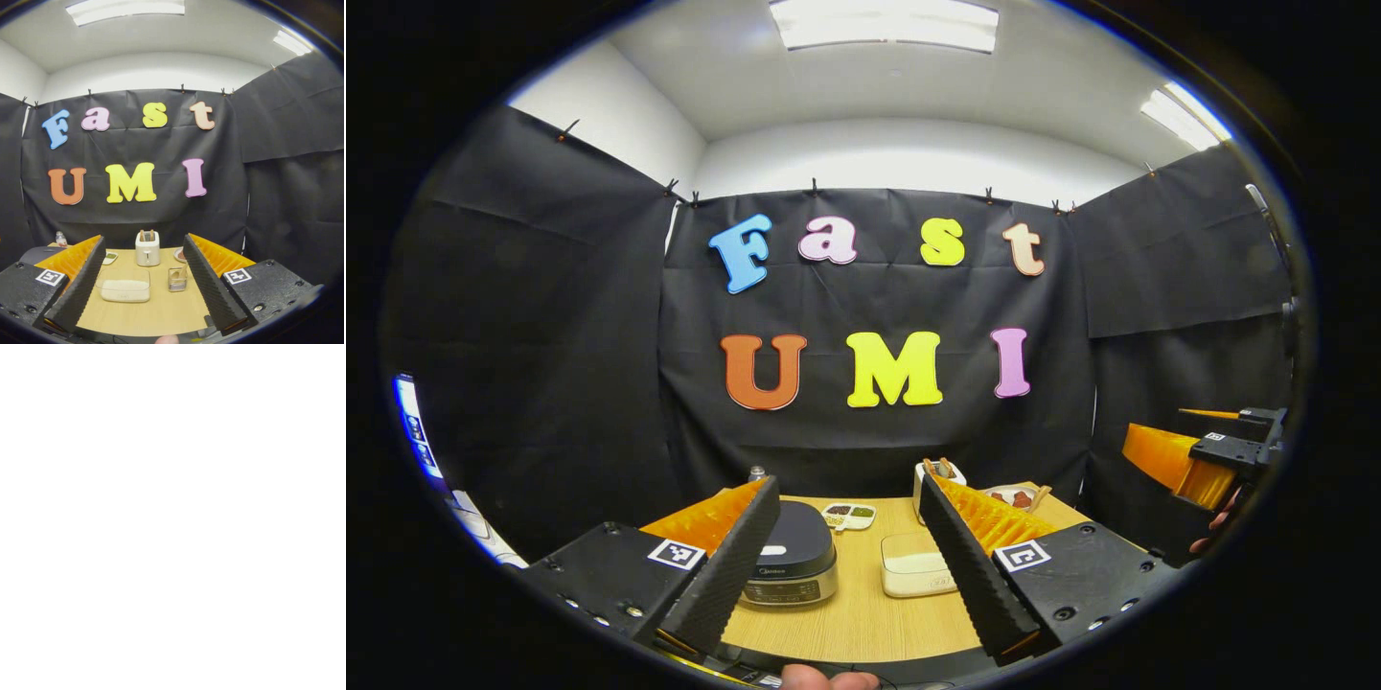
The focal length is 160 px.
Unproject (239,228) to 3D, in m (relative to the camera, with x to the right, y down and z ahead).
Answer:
(0.581, 0.509, 1.142)

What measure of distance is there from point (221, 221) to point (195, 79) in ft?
5.476

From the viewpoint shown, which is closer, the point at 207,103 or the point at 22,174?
the point at 22,174

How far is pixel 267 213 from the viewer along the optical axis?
0.942m

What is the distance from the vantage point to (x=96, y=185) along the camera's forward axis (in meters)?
1.022

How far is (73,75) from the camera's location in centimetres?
135.9

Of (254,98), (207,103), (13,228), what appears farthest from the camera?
(207,103)

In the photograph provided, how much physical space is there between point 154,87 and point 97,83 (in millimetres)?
688

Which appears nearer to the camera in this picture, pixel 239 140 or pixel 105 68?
pixel 239 140

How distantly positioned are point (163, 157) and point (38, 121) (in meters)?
1.096

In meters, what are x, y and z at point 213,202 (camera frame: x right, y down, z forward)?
(0.327, 0.259, 1.162)

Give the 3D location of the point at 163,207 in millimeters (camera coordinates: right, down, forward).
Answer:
(-55, 285, 1084)

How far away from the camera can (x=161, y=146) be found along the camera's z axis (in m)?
1.181

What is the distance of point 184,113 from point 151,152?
1.586ft

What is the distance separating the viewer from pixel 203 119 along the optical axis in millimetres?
1276

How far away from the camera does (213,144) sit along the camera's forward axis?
1.216m

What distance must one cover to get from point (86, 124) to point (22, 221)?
3.336 ft

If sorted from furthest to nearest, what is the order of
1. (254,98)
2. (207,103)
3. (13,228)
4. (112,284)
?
(207,103) → (254,98) → (13,228) → (112,284)

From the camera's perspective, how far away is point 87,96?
1.071m

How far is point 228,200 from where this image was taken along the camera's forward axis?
3.847ft

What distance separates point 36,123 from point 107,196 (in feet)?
3.039

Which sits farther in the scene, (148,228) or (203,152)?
(203,152)

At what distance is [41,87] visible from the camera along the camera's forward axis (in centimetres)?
124.3
